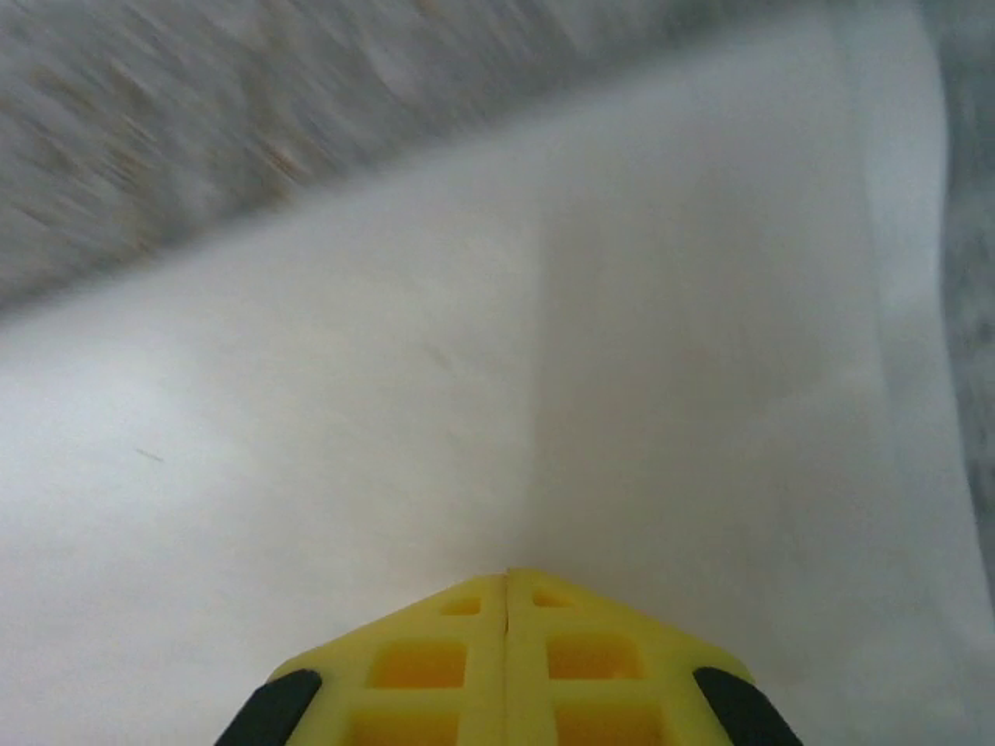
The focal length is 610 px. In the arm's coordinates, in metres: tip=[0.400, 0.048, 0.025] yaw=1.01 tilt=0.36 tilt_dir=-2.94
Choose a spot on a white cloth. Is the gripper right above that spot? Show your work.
White cloth: at (468, 437)
Where the gripper would land: (516, 580)
Offset right in the picture ≈ -0.007 m
Offset up in the picture ≈ 0.025 m
Picture right, in the arm's axes = (cos(yaw), sin(yaw)) = (cos(1.01), sin(1.01)) = (0.532, 0.847)
Picture up, in the arm's axes = (-sin(yaw), cos(yaw)) = (-0.847, 0.532)
Move = offset right * picture right + offset up * picture up = -0.007 * (0.532, 0.847) + 0.025 * (-0.847, 0.532) = (-0.025, 0.007) m
New position = tip + move = (0.400, 0.048) + (-0.025, 0.007) = (0.375, 0.055) m
Distance to move = sqrt((-0.025)^2 + 0.007^2) = 0.026 m
Lined up (within 0.02 m)? 0.026 >= 0.02, so no
